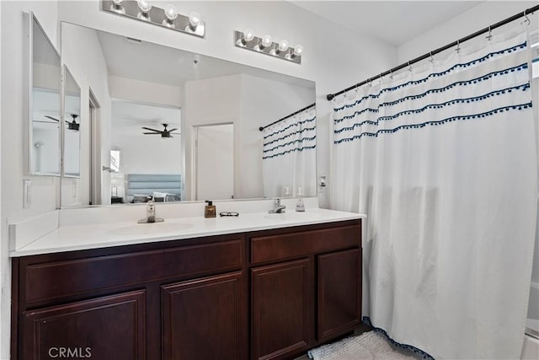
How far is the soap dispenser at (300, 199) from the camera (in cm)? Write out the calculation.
Edge pixels: (300, 187), (300, 212)
Physical size ≈ 21.5 cm
Size in pixels = 212 - 187 = 25 px
Focal length ≈ 250 px
Depth = focal length * physical size / size in pixels = 250 * 21.5 / 25 = 215.0 cm
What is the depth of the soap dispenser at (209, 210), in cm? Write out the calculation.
Edge pixels: (210, 200), (210, 217)
Physical size ≈ 12.2 cm
Size in pixels = 217 - 200 = 17 px
Depth = focal length * physical size / size in pixels = 250 * 12.2 / 17 = 179.4 cm
